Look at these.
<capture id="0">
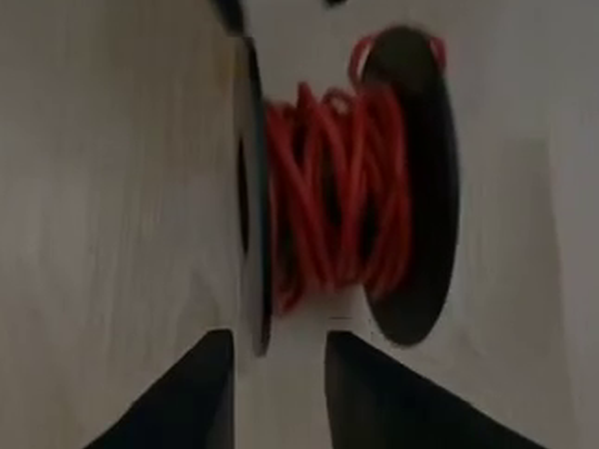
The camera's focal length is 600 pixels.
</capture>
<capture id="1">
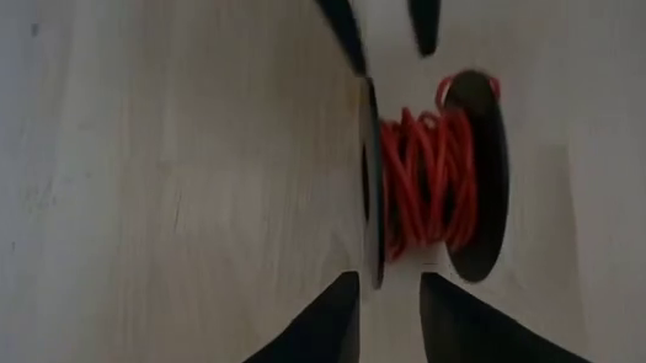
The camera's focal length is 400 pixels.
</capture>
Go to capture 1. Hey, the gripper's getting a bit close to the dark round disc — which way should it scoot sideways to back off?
left
